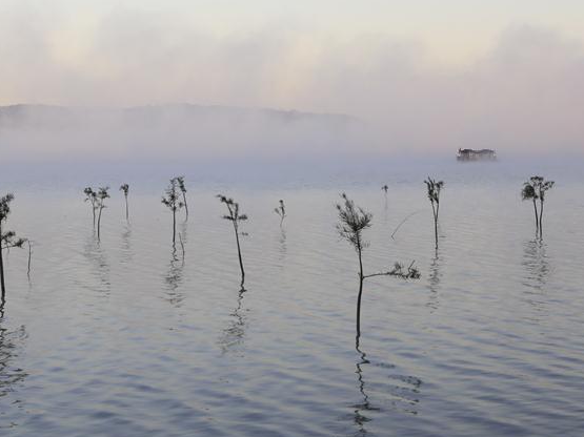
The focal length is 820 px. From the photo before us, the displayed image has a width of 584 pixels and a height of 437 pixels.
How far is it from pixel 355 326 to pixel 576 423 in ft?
82.6

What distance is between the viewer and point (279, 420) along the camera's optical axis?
40499 mm

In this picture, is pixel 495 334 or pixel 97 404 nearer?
pixel 97 404

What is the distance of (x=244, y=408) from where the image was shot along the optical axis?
42.6 metres

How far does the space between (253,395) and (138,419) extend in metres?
6.98

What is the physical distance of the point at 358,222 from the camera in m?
59.1

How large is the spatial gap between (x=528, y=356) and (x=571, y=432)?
581 inches

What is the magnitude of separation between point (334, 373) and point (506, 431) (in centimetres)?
1301

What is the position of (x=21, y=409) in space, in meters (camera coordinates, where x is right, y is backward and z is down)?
(-14.26, -42.55, 10.09)

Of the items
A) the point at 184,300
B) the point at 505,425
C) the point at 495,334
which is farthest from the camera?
the point at 184,300

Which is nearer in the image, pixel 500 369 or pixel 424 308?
pixel 500 369

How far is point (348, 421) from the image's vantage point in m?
40.4

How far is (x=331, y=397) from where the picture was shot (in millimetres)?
44496

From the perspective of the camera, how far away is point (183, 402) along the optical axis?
4362 centimetres

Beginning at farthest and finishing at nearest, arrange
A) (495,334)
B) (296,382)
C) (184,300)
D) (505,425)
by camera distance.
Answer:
1. (184,300)
2. (495,334)
3. (296,382)
4. (505,425)

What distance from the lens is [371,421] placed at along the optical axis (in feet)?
132

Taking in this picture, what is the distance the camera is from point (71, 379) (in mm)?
48696

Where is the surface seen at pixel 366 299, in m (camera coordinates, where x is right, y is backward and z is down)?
(6.63, -74.34, 7.30)

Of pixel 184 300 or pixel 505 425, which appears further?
pixel 184 300

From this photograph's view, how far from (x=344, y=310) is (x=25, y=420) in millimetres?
34215

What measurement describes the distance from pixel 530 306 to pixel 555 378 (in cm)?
2357

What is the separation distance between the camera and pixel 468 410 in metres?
42.1

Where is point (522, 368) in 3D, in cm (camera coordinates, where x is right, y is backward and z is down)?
(1369, -5034, 895)
